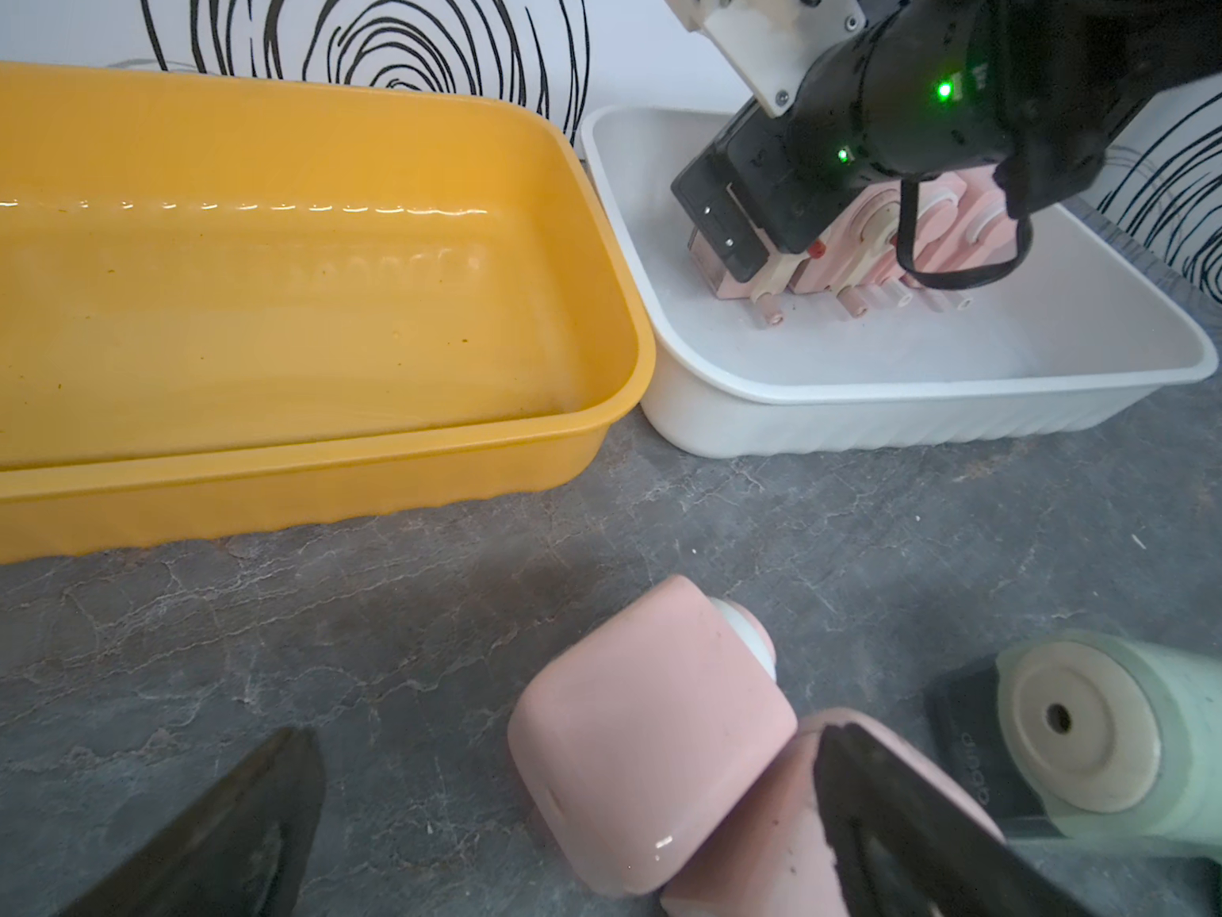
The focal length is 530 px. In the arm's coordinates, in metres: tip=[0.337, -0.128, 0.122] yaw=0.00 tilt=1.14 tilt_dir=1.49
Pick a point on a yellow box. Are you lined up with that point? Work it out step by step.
Yellow box: pixel (181, 307)
Where the gripper would land if lowered vertically: (507, 815)
Offset right in the image ~ -0.189 m
Offset up in the image ~ 0.211 m
Image right, in the arm's axes = (cos(yaw), sin(yaw)) = (cos(0.00), sin(0.00)) = (1.000, 0.000)
Image up, in the arm's axes = (-sin(yaw), cos(yaw)) = (0.000, 1.000)
Move = offset right * image right + offset up * image up = -0.189 * (1.000, 0.000) + 0.211 * (0.000, 1.000) = (-0.189, 0.211) m
Goal = tip + move = (0.337, -0.128) + (-0.189, 0.211) = (0.148, 0.083) m
Length of the move = sqrt((-0.189)**2 + 0.211**2) = 0.283 m
Lined up (within 0.02 m)? 0.283 >= 0.02, so no
